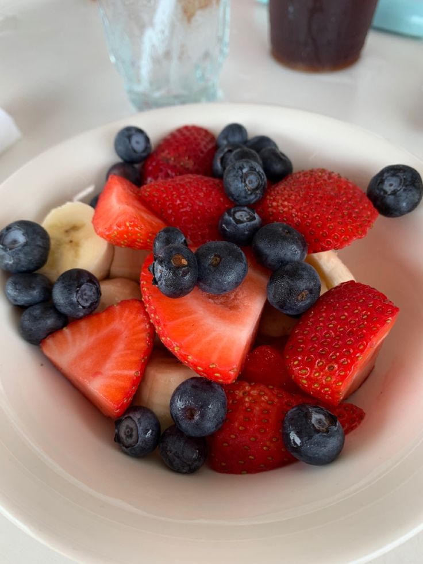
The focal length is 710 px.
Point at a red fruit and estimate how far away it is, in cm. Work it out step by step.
Location: (261, 428)
Endpoints: (209, 447), (352, 404)
Size in the image = sqrt((352 - 209)**2 + (447 - 404)**2) = 149 px
Real size ~ 4.0 cm
Depth = focal length * real size / size in the image = 710 * 4.0 / 149 = 19.1 cm
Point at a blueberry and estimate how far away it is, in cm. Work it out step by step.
Location: (312, 434)
Endpoints: (287, 413), (337, 455)
Size in the image = sqrt((337 - 287)**2 + (455 - 413)**2) = 65 px
Real size ~ 1.7 cm
Depth = focal length * real size / size in the image = 710 * 1.7 / 65 = 18.6 cm
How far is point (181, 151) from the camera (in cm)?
25.0
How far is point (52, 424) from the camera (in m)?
0.19
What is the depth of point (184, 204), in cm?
22.4
